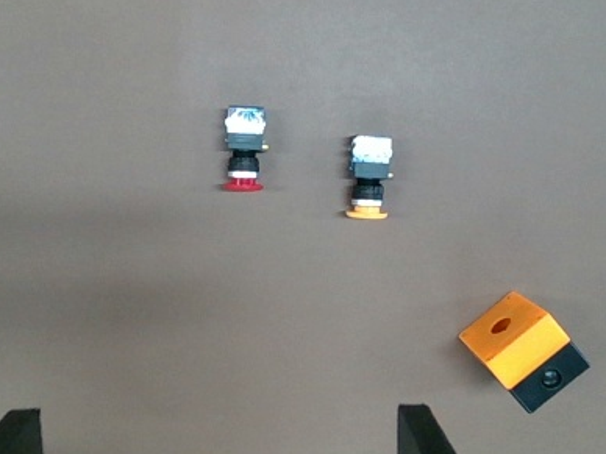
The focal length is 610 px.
Report the depth value at the surface at <428, 95>.

581 mm.

Say the depth of the surface at <245, 47>.

557 mm.

In this picture, how far from the camera is the surface at <171, 272>?

587 mm.

What's the distance to the surface at <341, 152> from the camera position?

582 mm.

